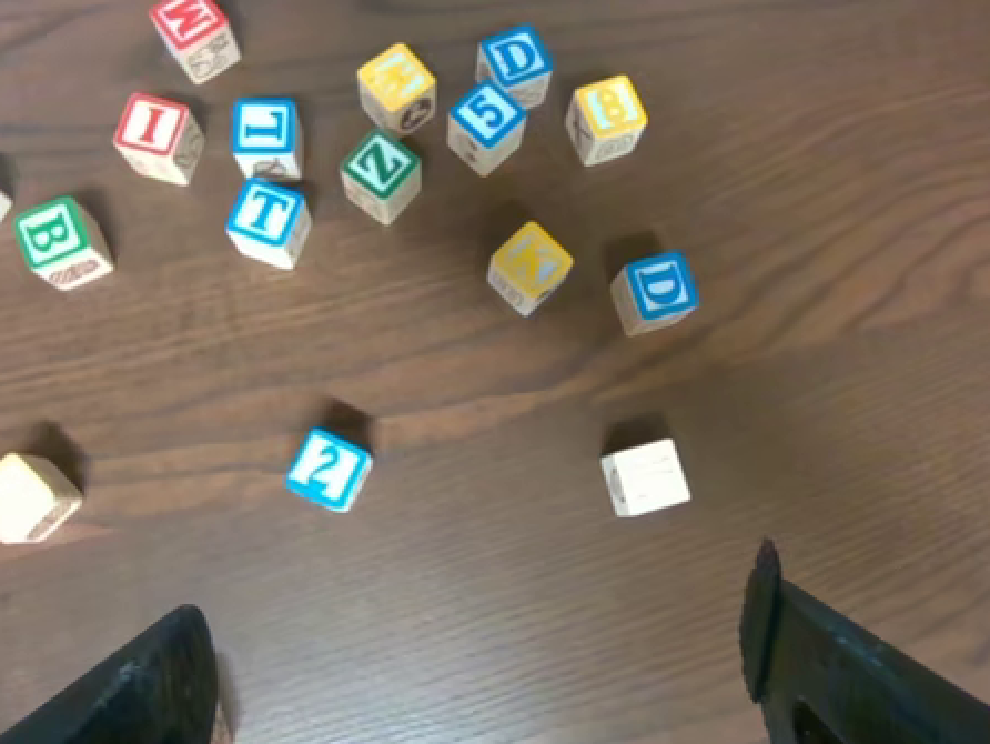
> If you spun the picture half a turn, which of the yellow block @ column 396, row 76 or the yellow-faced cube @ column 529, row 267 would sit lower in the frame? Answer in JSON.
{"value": "the yellow block"}
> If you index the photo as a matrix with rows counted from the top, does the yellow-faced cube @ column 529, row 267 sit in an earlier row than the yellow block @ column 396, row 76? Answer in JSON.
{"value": "no"}
